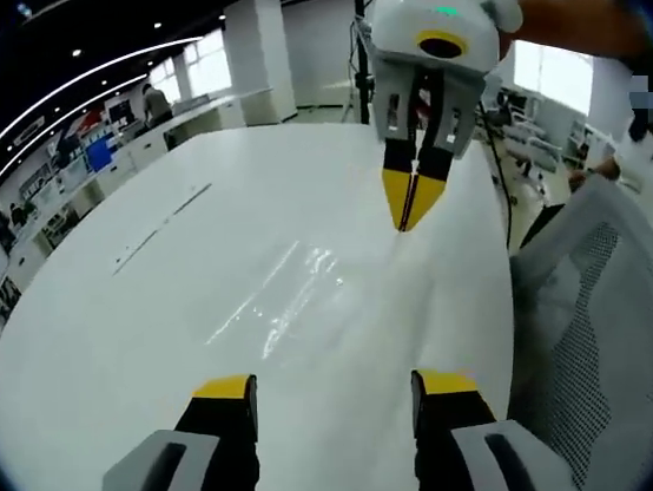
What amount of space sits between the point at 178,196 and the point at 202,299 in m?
0.356

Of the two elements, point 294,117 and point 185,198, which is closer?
point 185,198

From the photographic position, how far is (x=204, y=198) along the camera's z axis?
18.43 inches

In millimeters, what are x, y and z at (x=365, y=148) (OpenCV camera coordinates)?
(92, -232, 560)

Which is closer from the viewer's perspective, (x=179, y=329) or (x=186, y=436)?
(x=186, y=436)

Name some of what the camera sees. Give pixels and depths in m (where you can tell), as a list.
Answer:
- clear resealable plastic bag (365,319)
- glossy white round table (124,331): 0.240 m
- grey mesh-backed chair (607,366)

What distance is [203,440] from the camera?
0.166 ft

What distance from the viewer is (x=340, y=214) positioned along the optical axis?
1.196ft

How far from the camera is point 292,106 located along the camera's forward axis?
156.38 inches

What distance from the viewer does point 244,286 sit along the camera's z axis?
281 millimetres

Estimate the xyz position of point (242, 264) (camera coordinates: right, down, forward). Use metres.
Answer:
(-0.108, 0.024, 0.308)

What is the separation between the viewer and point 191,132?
2.648 meters

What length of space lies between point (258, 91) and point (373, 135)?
137.85 inches

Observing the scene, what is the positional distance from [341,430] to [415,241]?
0.768ft

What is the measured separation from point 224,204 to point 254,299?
243mm

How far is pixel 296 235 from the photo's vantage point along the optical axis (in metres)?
0.339

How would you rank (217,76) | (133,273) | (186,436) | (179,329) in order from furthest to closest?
(217,76) > (133,273) > (179,329) > (186,436)

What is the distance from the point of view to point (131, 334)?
0.237m
